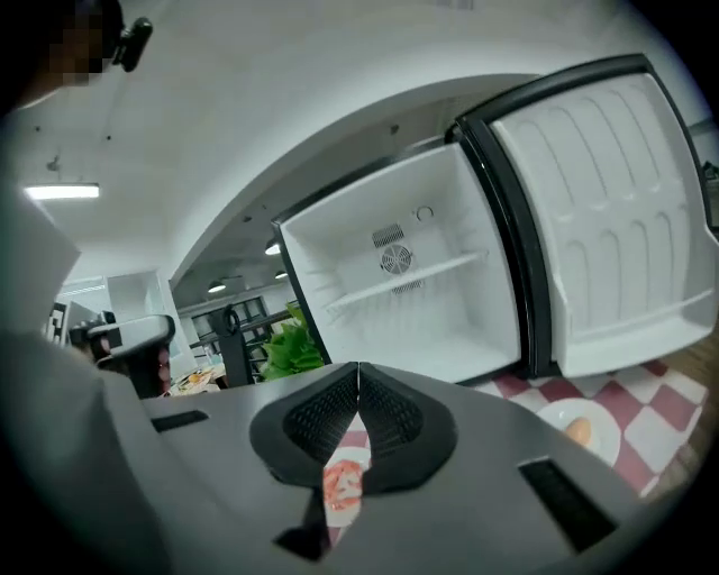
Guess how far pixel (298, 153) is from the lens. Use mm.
It's about 1133mm away.

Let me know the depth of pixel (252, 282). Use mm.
Looks like 5534mm.

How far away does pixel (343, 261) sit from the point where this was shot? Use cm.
Close to 52.0cm.

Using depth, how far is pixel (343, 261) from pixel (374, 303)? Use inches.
approx 6.5in

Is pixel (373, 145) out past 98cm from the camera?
yes

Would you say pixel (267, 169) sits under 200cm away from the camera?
yes

